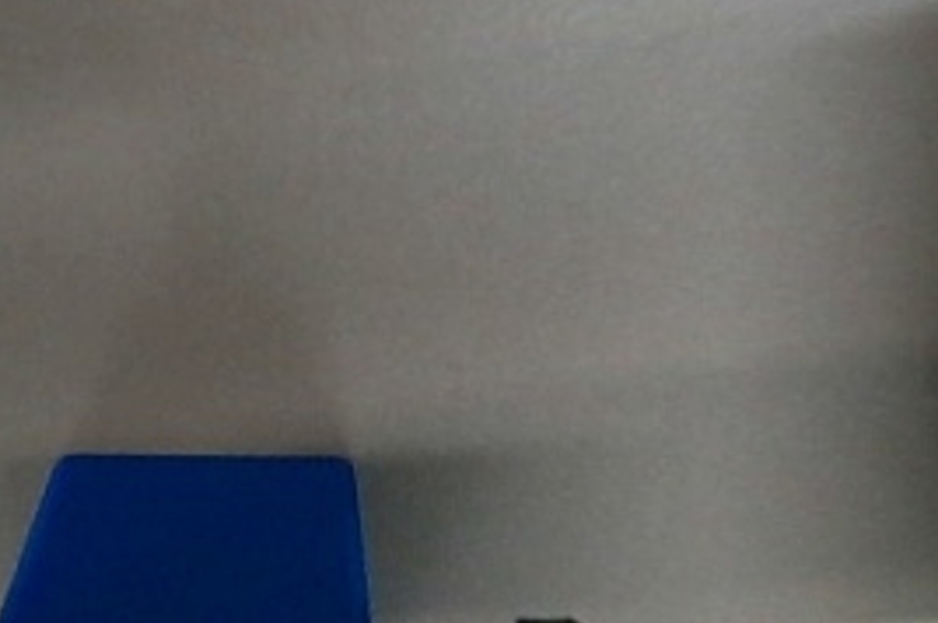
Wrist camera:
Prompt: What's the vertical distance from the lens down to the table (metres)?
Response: about 0.188m

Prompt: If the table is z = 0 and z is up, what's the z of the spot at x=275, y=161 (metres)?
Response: about 0.000m

